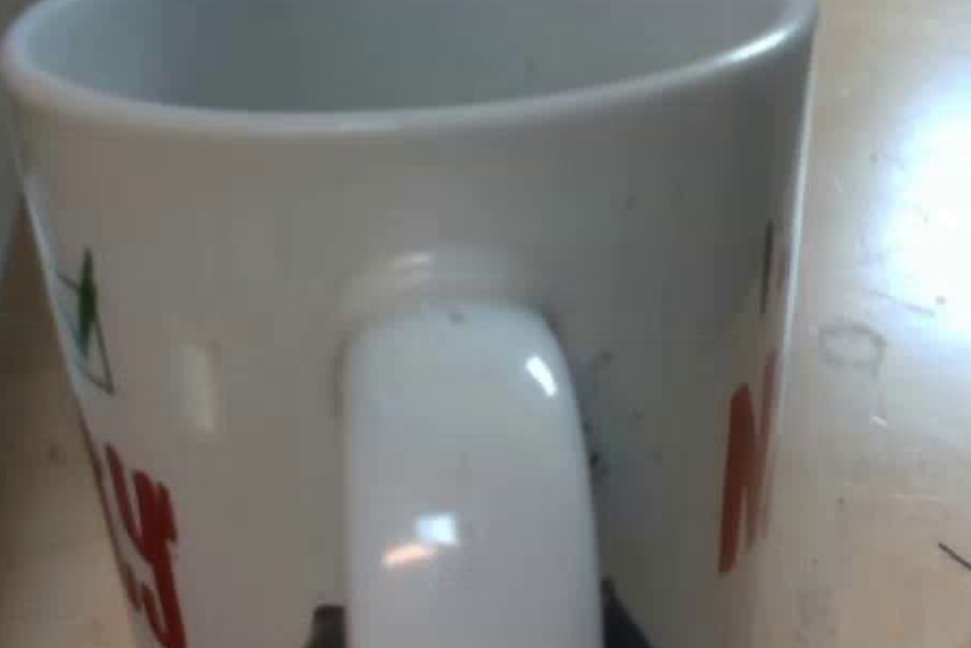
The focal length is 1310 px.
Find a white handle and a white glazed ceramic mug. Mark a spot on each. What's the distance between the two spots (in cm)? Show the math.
White handle: pixel (473, 603), depth ≈ 8.4 cm
White glazed ceramic mug: pixel (417, 219), depth ≈ 10.9 cm
Difference in the image plane ≈ 2.8 cm
Depth difference = 10.9 - 8.4 = 2.5 cm
Distance = sqrt(difference in the image plane^2 + depth difference^2) = sqrt(2.8^2 + 2.5^2) = 3.8 cm
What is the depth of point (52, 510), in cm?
22.3
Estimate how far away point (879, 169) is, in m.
0.302
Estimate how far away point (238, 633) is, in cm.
13.8
